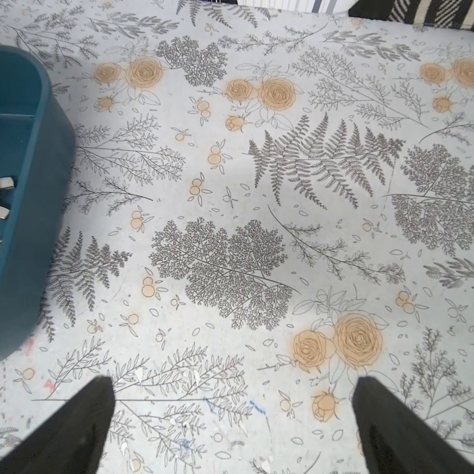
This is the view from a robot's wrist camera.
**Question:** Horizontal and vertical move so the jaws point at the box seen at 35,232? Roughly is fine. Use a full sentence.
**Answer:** To face the box seen at 35,232 head-on, the hand should translate 15 centimeters to the left and 0 centimeters up.

